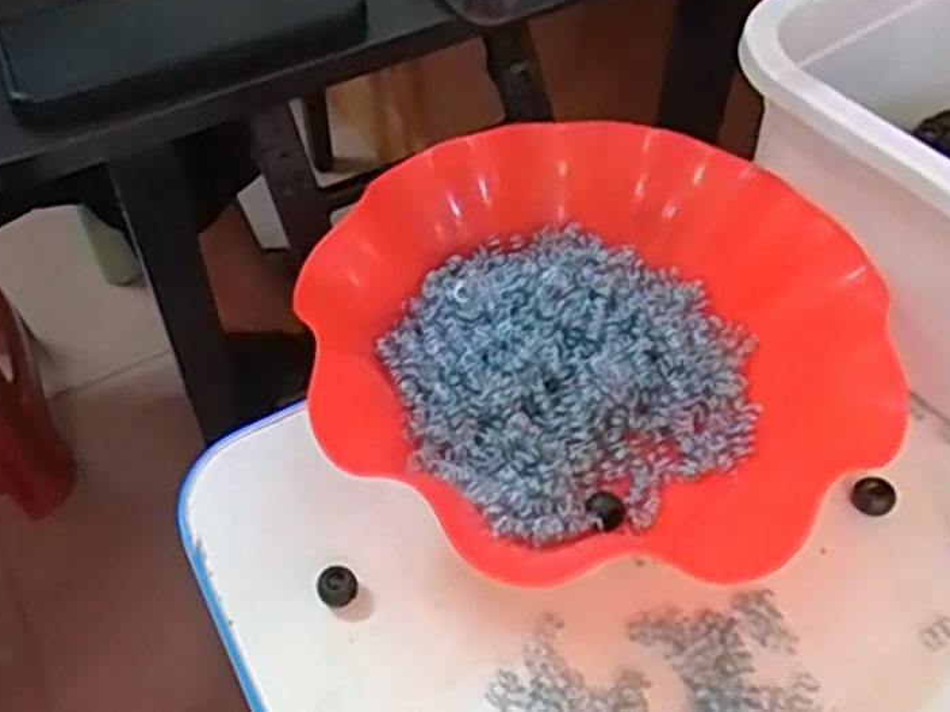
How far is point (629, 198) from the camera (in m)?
0.38
